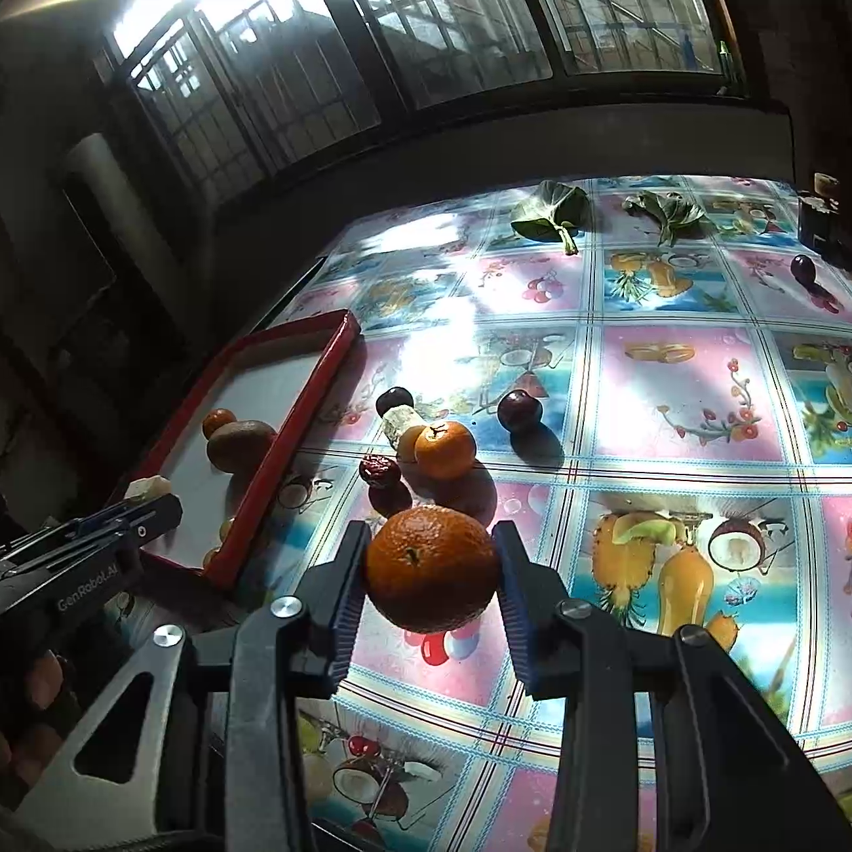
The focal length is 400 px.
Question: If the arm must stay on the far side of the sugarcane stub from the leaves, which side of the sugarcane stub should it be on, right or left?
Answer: left

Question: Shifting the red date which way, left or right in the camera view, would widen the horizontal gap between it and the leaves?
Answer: left

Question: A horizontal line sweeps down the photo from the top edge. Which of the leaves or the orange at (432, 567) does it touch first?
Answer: the leaves

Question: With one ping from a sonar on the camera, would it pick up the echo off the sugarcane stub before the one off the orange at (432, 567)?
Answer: no

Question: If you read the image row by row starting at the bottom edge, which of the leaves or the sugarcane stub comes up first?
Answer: the sugarcane stub

